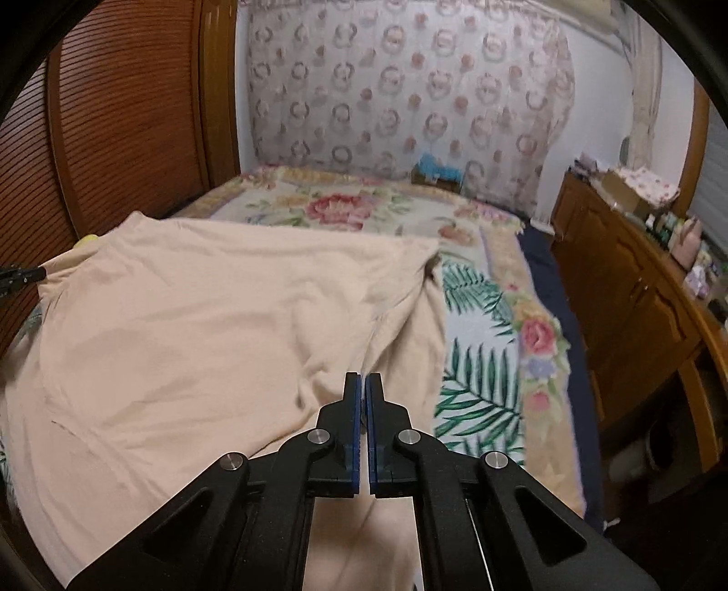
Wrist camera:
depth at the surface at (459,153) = 1.559 m
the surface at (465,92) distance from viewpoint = 1.271 m
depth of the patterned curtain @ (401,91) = 1.381 m
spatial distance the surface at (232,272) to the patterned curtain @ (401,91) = 1.762 m
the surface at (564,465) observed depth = 0.377 m
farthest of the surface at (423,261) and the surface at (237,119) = the surface at (237,119)
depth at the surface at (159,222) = 0.366 m
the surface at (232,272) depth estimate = 0.290 m
